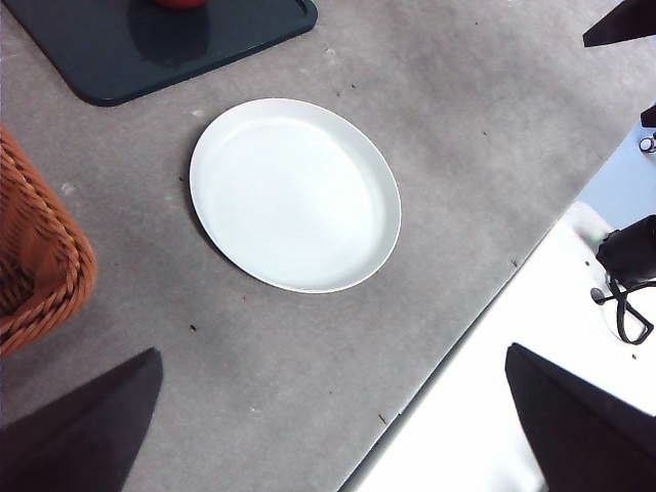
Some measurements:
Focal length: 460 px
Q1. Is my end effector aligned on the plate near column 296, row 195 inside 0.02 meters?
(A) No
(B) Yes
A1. A

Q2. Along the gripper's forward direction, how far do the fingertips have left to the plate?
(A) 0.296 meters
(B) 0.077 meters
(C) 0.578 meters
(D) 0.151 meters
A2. A

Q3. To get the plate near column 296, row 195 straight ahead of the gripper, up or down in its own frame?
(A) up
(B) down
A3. B

